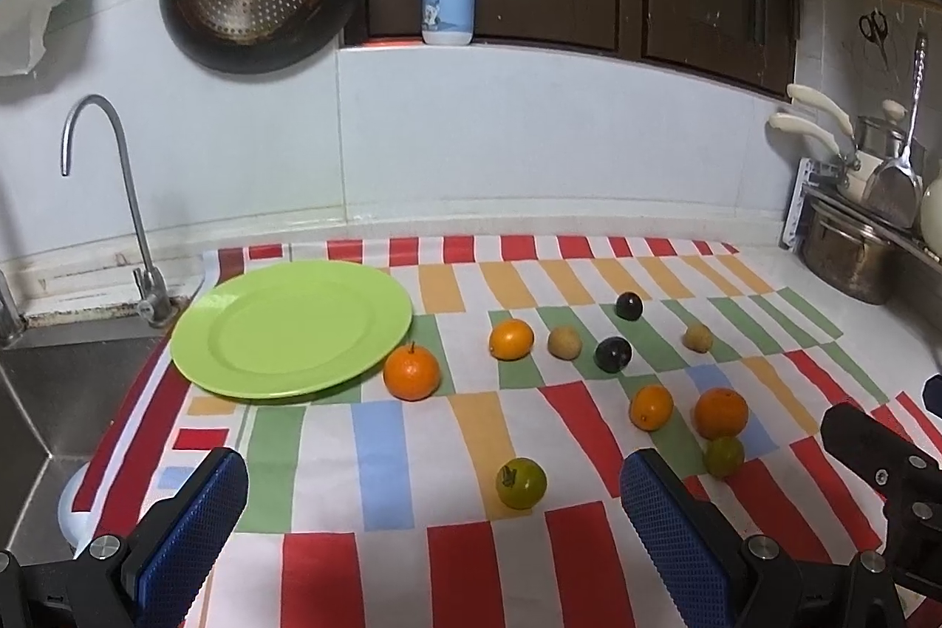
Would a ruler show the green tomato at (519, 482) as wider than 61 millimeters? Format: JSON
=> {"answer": false}
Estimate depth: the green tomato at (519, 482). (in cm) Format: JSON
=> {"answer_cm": 23.5}
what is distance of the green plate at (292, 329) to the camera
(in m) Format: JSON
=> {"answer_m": 0.395}
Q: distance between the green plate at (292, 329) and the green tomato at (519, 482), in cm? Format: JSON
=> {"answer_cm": 24.9}
